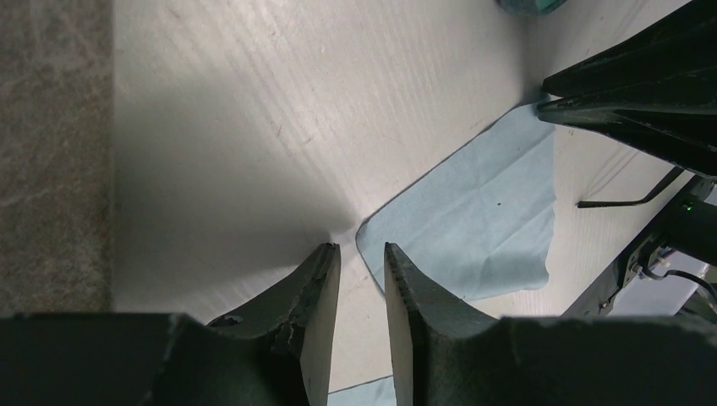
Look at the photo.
Which one is closer up, the light blue cloth @ (474, 220) or the surface at (392, 251)?
The surface at (392, 251)
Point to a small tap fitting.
Small tap fitting not found
